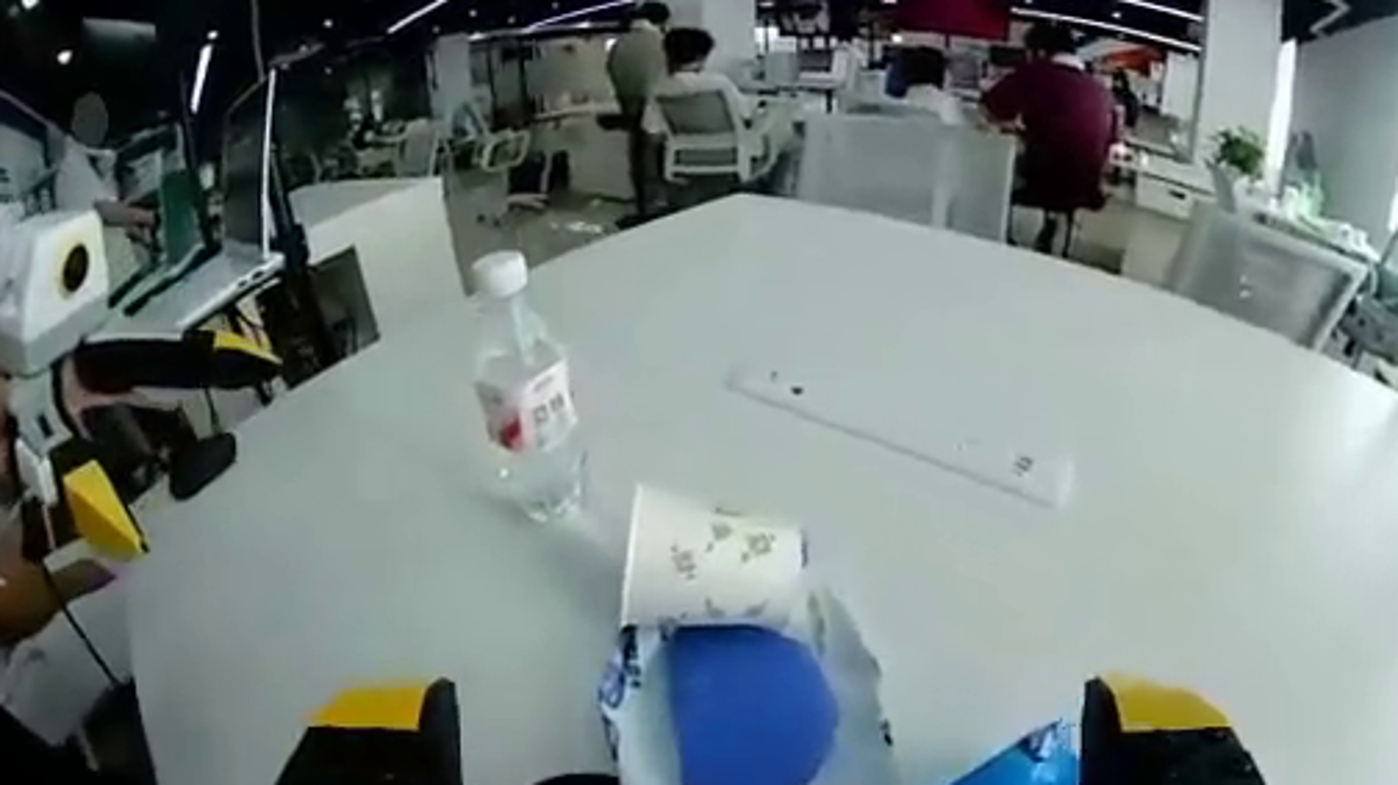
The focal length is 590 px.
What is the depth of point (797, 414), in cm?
48.9
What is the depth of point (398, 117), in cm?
435.3
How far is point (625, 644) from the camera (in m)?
0.284
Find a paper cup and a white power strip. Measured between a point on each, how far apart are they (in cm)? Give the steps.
Paper cup: at (703, 567), depth ≈ 26.4 cm
White power strip: at (938, 436), depth ≈ 46.1 cm
Difference across the image ≈ 18.3 cm
Depth difference = 46.1 - 26.4 = 19.7 cm
Distance = √(difference across the image² + depth difference²) = √(18.3² + 19.7²) = 26.9 cm
